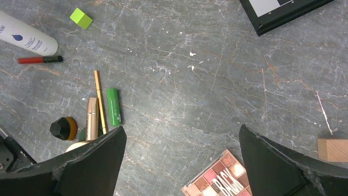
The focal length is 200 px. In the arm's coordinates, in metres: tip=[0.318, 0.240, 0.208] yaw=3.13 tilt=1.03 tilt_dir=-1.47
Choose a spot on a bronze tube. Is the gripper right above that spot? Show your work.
Bronze tube: at (92, 118)
Where the gripper would land: (205, 133)
Gap right in the image ≈ -0.202 m
Gap up in the image ≈ 0.029 m
Image right, in the arm's axes = (cos(yaw), sin(yaw)) = (cos(3.13), sin(3.13)) = (-1.000, 0.012)
Image up, in the arm's axes = (-sin(yaw), cos(yaw)) = (-0.012, -1.000)
Move = gap right × image right + gap up × image up = -0.202 × (-1.000, 0.012) + 0.029 × (-0.012, -1.000) = (0.202, -0.031) m
Target = tip + move = (0.318, 0.240) + (0.202, -0.031) = (0.520, 0.209) m
Length of the move = √(0.202² + (-0.031)²) = 0.204 m
Lined up (within 0.02 m)? 0.204 ≥ 0.02, so no
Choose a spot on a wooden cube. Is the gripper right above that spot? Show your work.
Wooden cube: at (334, 150)
Where the gripper would land: (205, 133)
Gap right in the image ≈ 0.178 m
Gap up in the image ≈ -0.023 m
Image right, in the arm's axes = (cos(yaw), sin(yaw)) = (cos(3.13), sin(3.13)) = (-1.000, 0.012)
Image up, in the arm's axes = (-sin(yaw), cos(yaw)) = (-0.012, -1.000)
Move = gap right × image right + gap up × image up = 0.178 × (-1.000, 0.012) + (-0.023) × (-0.012, -1.000) = (-0.178, 0.025) m
Target = tip + move = (0.318, 0.240) + (-0.178, 0.025) = (0.140, 0.265) m
Length of the move = √((-0.178)² + 0.025²) = 0.180 m
Lined up (within 0.02 m)? 0.180 ≥ 0.02, so no
